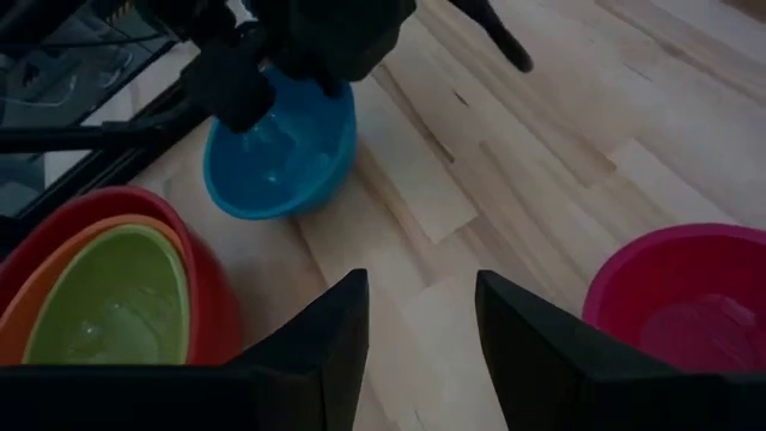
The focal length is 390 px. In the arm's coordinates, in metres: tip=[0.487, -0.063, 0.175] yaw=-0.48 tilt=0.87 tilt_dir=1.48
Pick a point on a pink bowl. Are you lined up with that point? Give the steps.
Pink bowl: pixel (682, 301)
Where the gripper would land, going straight down: (511, 345)
Gap right in the image: about 0.099 m
Gap up in the image: about 0.019 m
Image right, in the arm's axes = (cos(yaw), sin(yaw)) = (cos(-0.48), sin(-0.48)) = (0.887, -0.462)
Image up, in the arm's axes = (-sin(yaw), cos(yaw)) = (0.462, 0.887)
Move = gap right * image right + gap up * image up = 0.099 * (0.887, -0.462) + 0.019 * (0.462, 0.887) = (0.097, -0.029) m
Target = tip + move = (0.487, -0.063) + (0.097, -0.029) = (0.584, -0.092) m
Distance to move = sqrt(0.097^2 + (-0.029)^2) = 0.101 m
Lined up (within 0.02 m)? 0.101 >= 0.02, so no
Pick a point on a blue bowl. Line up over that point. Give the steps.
Blue bowl: pixel (281, 157)
Where the gripper would land, going straight down: (511, 345)
Gap right in the image: about -0.183 m
Gap up in the image: about 0.172 m
Image right, in the arm's axes = (cos(yaw), sin(yaw)) = (cos(-0.48), sin(-0.48)) = (0.887, -0.462)
Image up, in the arm's axes = (-sin(yaw), cos(yaw)) = (0.462, 0.887)
Move = gap right * image right + gap up * image up = -0.183 * (0.887, -0.462) + 0.172 * (0.462, 0.887) = (-0.083, 0.237) m
Target = tip + move = (0.487, -0.063) + (-0.083, 0.237) = (0.404, 0.174) m
Distance to move = sqrt((-0.083)^2 + 0.237^2) = 0.251 m
Lined up to begin with (within 0.02 m)? 0.251 >= 0.02, so no
